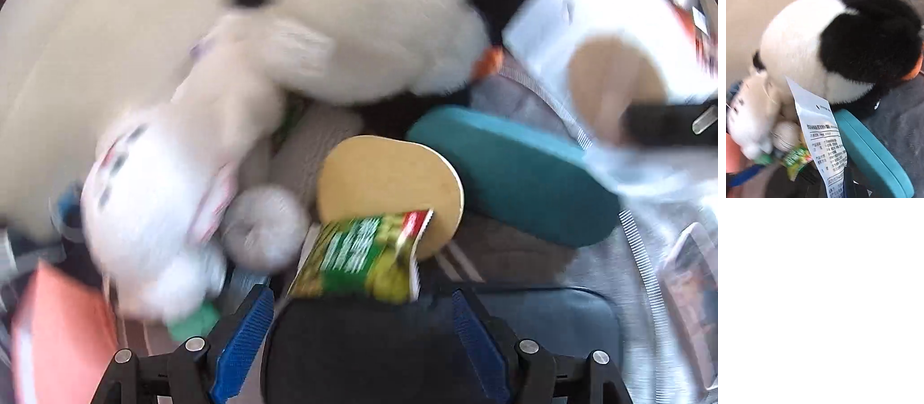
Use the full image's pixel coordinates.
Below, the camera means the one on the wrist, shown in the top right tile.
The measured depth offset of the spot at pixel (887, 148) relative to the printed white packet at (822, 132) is 113 mm.
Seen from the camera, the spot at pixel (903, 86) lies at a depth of 267 mm.
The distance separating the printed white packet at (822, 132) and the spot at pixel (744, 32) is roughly 722 mm.
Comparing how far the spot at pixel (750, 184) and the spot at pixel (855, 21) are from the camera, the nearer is the spot at pixel (855, 21).
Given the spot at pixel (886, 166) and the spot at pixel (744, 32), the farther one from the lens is the spot at pixel (744, 32).
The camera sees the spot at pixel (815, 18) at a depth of 176 mm.
